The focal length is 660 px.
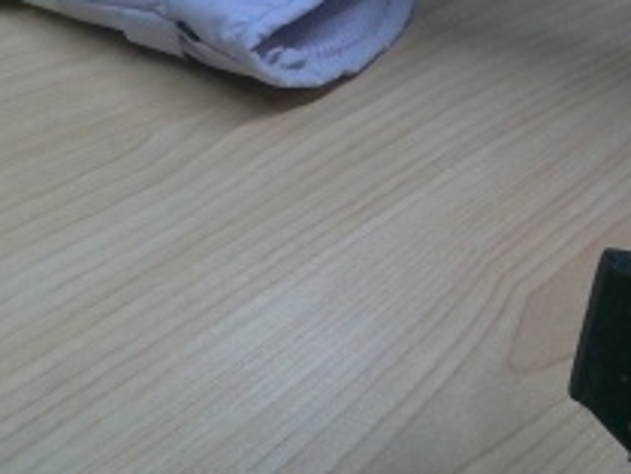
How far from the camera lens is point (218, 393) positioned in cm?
14.4

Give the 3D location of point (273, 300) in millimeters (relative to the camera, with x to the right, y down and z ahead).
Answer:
(-11, 16, 166)

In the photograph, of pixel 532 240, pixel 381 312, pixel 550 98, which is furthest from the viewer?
pixel 550 98

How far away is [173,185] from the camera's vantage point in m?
0.197

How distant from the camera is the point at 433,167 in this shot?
211 millimetres

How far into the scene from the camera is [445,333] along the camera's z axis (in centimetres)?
16.2

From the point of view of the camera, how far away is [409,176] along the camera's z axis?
0.680ft

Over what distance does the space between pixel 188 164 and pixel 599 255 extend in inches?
4.65

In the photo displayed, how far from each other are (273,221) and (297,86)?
0.062 metres

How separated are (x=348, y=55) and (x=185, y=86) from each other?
0.060 m

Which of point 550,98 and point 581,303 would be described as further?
point 550,98

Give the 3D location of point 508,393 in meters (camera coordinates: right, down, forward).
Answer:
(0.041, 0.034, 0.151)

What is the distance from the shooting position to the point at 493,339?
0.162 meters

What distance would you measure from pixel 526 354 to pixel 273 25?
12.7 cm

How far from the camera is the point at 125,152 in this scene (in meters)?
0.208

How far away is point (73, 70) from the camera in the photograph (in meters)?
0.246

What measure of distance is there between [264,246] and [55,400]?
6.9 centimetres

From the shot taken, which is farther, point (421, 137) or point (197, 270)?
point (421, 137)

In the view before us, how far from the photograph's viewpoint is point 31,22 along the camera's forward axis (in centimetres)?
27.6

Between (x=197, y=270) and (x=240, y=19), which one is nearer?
(x=197, y=270)

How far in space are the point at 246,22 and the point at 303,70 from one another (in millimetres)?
27

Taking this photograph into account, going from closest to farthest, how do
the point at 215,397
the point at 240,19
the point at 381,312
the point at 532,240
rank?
the point at 215,397 < the point at 381,312 < the point at 532,240 < the point at 240,19

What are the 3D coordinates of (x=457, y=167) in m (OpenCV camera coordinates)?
(0.042, -0.021, 0.212)
